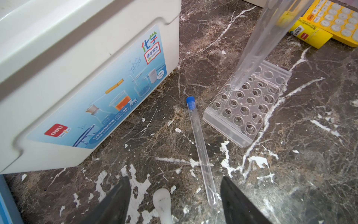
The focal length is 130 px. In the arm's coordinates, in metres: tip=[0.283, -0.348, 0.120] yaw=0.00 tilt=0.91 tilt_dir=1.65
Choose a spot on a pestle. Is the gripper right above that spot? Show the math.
Pestle: at (161, 202)
Where the gripper would land: (180, 179)
Offset right in the image ~ -0.025 m
Offset up in the image ~ -0.024 m
Image right, in the arm's axes = (cos(yaw), sin(yaw)) = (cos(0.00), sin(0.00)) = (1.000, 0.000)
Image up, in the arm's axes = (-sin(yaw), cos(yaw)) = (0.000, 1.000)
Move = offset right * image right + offset up * image up = -0.025 * (1.000, 0.000) + (-0.024) * (0.000, 1.000) = (-0.025, -0.024) m
Goal = tip + move = (0.283, -0.348) + (-0.025, -0.024) = (0.258, -0.372) m
Distance to move = sqrt((-0.025)**2 + (-0.024)**2) = 0.035 m
Lined up (within 0.02 m)? 0.035 >= 0.02, so no
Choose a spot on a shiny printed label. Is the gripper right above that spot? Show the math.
Shiny printed label: at (100, 91)
Where the gripper would land: (180, 179)
Offset right in the image ~ -0.088 m
Offset up in the image ~ 0.092 m
Image right, in the arm's axes = (cos(yaw), sin(yaw)) = (cos(0.00), sin(0.00)) = (1.000, 0.000)
Image up, in the arm's axes = (-sin(yaw), cos(yaw)) = (0.000, 1.000)
Move = offset right * image right + offset up * image up = -0.088 * (1.000, 0.000) + 0.092 * (0.000, 1.000) = (-0.088, 0.092) m
Goal = tip + move = (0.283, -0.348) + (-0.088, 0.092) = (0.195, -0.256) m
Distance to move = sqrt((-0.088)**2 + 0.092**2) = 0.127 m
Lined up (within 0.02 m)? 0.127 >= 0.02, so no
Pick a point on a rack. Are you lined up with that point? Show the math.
Rack: at (249, 100)
Where the gripper would land: (180, 179)
Offset right in the image ~ 0.112 m
Offset up in the image ~ 0.102 m
Image right, in the arm's axes = (cos(yaw), sin(yaw)) = (cos(0.00), sin(0.00)) = (1.000, 0.000)
Image up, in the arm's axes = (-sin(yaw), cos(yaw)) = (0.000, 1.000)
Move = offset right * image right + offset up * image up = 0.112 * (1.000, 0.000) + 0.102 * (0.000, 1.000) = (0.112, 0.102) m
Goal = tip + move = (0.283, -0.348) + (0.112, 0.102) = (0.395, -0.246) m
Distance to move = sqrt(0.112**2 + 0.102**2) = 0.151 m
Lined up (within 0.02 m)? 0.151 >= 0.02, so no
